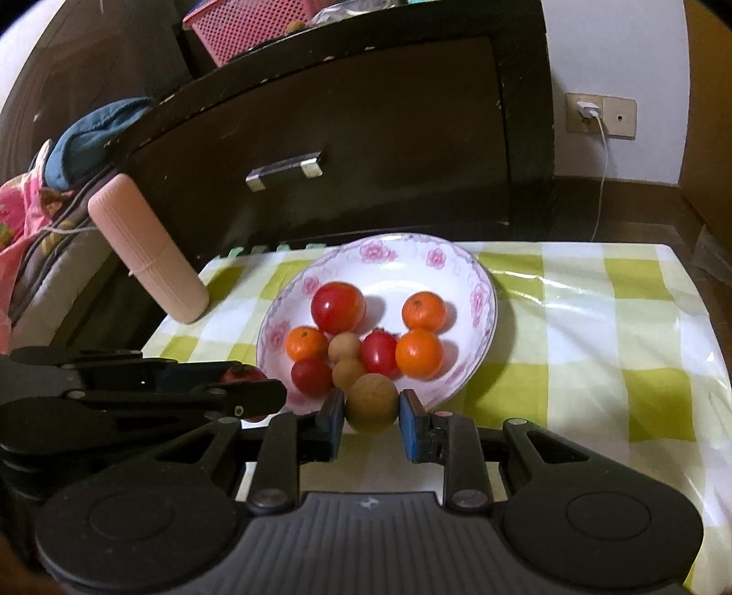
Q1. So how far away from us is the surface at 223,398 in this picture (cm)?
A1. Maybe 13.1 cm.

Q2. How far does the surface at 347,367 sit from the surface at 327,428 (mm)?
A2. Roughly 123 mm.

